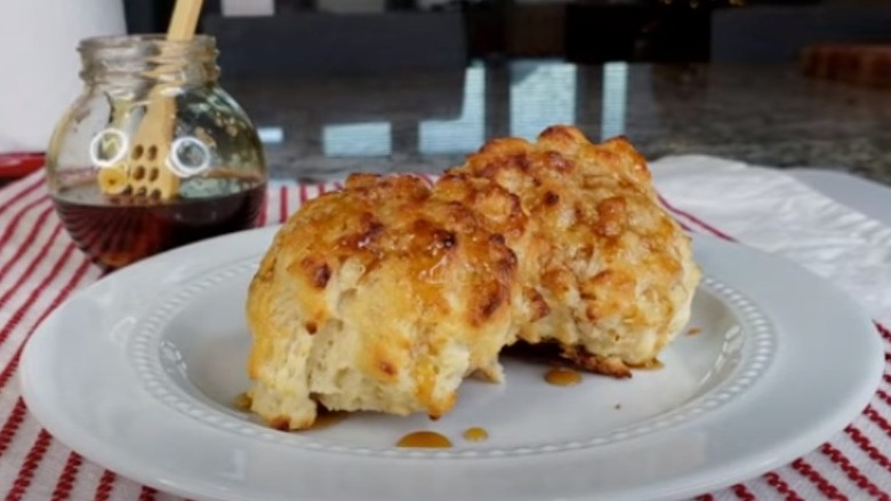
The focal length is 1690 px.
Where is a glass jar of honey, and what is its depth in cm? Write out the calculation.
Pixel: (152, 150)
Edge pixels: (145, 255), (159, 36)
Apparent size = √((159 − 145)² + (255 − 36)²) = 219 px
Physical size ≈ 8.4 cm
Depth = focal length × physical size / apparent size = 1690 × 8.4 / 219 = 64.8 cm
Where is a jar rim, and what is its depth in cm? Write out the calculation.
Pixel: (143, 41)
Edge pixels: (79, 44), (216, 40)
Apparent size = √((216 − 79)² + (44 − 40)²) = 137 px
Physical size ≈ 5.2 cm
Depth = focal length × physical size / apparent size = 1690 × 5.2 / 137 = 64.1 cm
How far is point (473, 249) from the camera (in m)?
0.49
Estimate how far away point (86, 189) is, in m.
0.65
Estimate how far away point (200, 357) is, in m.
0.54
